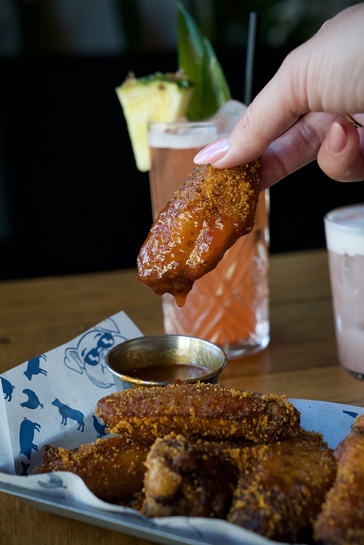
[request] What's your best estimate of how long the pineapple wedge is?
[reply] about 6.4 cm
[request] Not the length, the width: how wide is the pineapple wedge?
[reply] about 4.4 cm
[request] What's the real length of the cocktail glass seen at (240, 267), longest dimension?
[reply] about 15.9 cm
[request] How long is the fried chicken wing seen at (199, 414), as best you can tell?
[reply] about 9.6 cm
